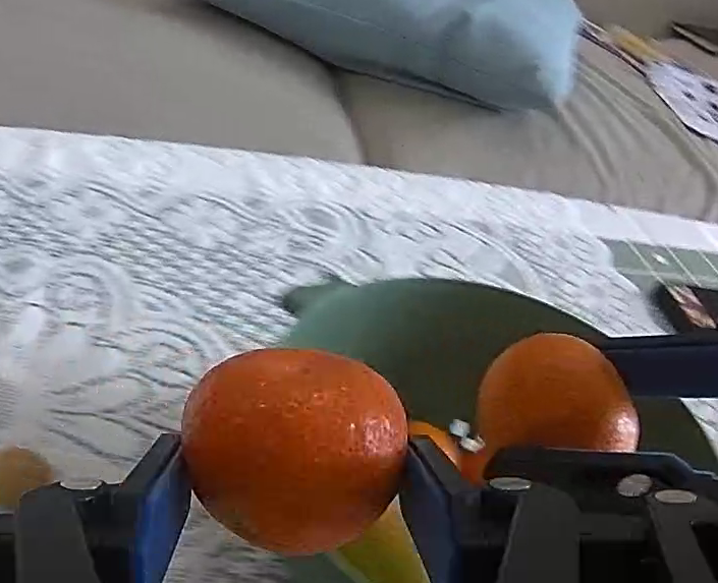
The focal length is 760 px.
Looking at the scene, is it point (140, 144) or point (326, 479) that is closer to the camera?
point (326, 479)

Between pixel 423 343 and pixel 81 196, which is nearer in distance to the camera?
pixel 423 343

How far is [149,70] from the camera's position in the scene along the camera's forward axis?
0.653 meters

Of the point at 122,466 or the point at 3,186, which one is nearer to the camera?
the point at 122,466

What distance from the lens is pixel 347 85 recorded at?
2.624 feet

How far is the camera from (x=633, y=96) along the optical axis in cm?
97.4

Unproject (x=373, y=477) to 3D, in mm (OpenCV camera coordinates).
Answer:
(3, 34, 136)

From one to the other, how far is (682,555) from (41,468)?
0.259m

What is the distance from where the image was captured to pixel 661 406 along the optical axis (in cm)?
32.8

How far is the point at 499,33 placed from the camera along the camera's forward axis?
731mm

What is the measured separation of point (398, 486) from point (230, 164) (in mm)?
448

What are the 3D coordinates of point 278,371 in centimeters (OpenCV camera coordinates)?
(-1.5, 1.5, 14.1)

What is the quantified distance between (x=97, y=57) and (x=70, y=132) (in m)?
0.139

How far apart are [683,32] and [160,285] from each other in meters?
1.352

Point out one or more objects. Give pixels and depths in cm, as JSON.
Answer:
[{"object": "mandarin", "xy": [296, 451], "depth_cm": 13.1}]

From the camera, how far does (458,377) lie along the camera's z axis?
0.365m

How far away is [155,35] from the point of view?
28.00 inches

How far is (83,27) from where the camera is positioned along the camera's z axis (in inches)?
26.93
